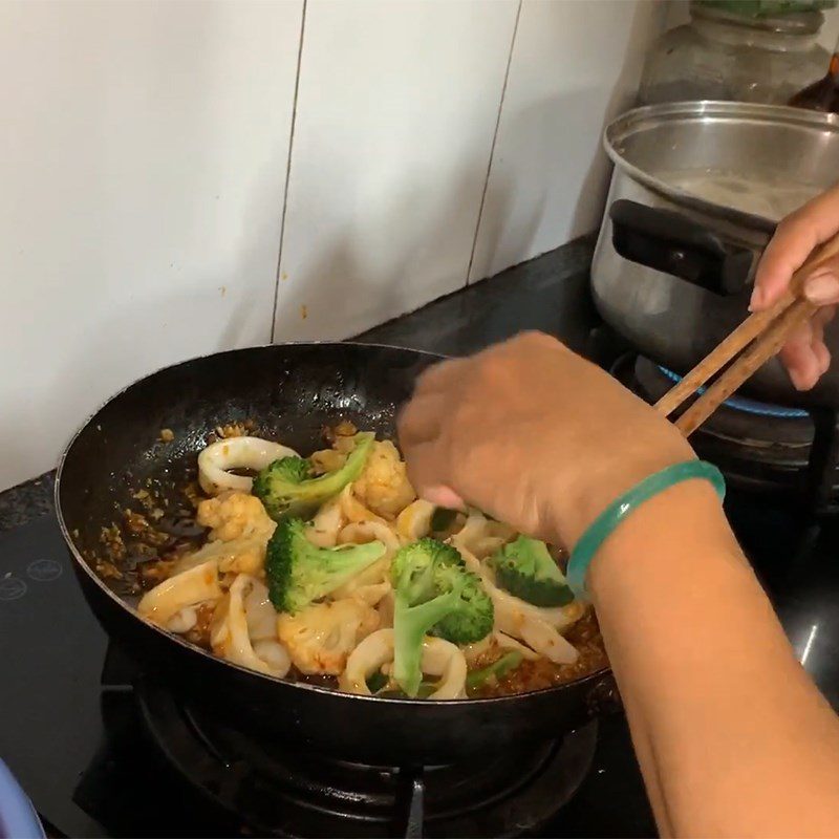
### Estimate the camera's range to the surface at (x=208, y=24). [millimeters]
745mm.

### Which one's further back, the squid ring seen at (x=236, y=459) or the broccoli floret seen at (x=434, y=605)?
The squid ring.

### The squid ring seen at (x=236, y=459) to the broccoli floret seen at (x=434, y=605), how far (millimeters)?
168mm.

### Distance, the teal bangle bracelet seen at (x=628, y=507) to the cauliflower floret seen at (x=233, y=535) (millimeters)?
257mm.

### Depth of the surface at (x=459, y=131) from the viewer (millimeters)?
952mm.

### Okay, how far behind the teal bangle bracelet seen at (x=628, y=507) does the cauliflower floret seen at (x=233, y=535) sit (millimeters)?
198mm.

